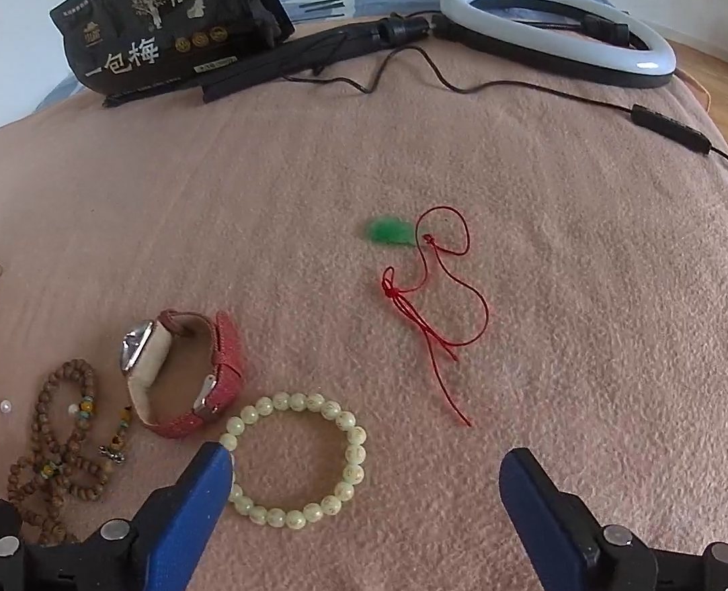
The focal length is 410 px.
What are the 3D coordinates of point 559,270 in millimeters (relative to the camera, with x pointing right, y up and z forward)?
(95, 14, 186)

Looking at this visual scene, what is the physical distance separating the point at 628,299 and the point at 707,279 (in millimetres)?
63

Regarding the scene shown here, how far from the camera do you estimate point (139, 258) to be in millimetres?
232

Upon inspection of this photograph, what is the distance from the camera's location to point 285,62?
0.312m

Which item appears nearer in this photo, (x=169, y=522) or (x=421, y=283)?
(x=169, y=522)

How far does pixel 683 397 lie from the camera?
143 millimetres

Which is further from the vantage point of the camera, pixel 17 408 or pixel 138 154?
pixel 138 154

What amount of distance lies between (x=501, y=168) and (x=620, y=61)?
7.29 inches

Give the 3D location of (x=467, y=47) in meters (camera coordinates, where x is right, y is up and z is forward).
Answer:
(0.093, 0.228, 0.321)

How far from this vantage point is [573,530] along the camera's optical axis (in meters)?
0.067

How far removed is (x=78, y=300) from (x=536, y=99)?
1.146 ft

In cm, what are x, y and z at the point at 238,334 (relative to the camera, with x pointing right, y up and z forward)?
(-6.0, -1.8, 19.1)

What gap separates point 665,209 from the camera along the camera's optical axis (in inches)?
7.86

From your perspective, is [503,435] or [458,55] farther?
[458,55]

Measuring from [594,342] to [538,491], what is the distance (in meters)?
0.104

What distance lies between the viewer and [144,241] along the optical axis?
0.240 m

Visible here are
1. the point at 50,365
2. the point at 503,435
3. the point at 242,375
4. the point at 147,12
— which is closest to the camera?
the point at 503,435

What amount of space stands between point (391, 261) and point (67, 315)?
0.208 m

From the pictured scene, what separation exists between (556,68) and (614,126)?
0.258 ft

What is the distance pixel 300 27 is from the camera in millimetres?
379

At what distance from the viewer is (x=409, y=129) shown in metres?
0.258

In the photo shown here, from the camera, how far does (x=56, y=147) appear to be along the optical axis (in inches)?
14.28

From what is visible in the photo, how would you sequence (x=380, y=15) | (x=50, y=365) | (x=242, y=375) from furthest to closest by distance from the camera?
(x=380, y=15)
(x=50, y=365)
(x=242, y=375)
